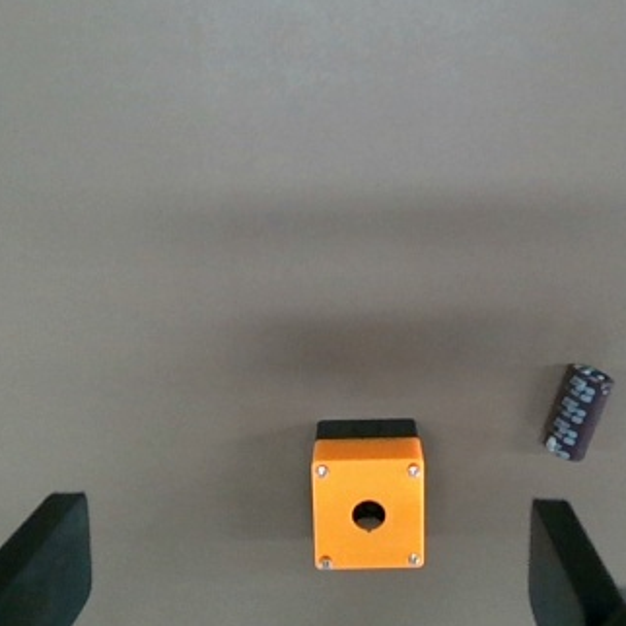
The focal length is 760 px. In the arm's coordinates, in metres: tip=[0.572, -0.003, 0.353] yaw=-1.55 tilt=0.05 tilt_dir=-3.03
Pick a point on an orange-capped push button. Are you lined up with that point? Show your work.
Orange-capped push button: at (368, 473)
Spot straight below the gripper: (342, 247)
Error right in the picture: about 0.015 m
Error up in the picture: about -0.138 m
Picture right, in the arm's axes = (cos(yaw), sin(yaw)) = (cos(-1.55), sin(-1.55)) = (0.021, -1.000)
Picture up, in the arm's axes = (-sin(yaw), cos(yaw)) = (1.000, 0.021)
Move = error right * picture right + error up * picture up = 0.015 * (0.021, -1.000) + (-0.138) * (1.000, 0.021) = (-0.138, -0.018) m
Goal = tip + move = (0.572, -0.003) + (-0.138, -0.018) = (0.434, -0.021) m
Distance to move = sqrt((-0.138)^2 + (-0.018)^2) = 0.139 m
Lined up (within 0.02 m)? 0.139 >= 0.02, so no
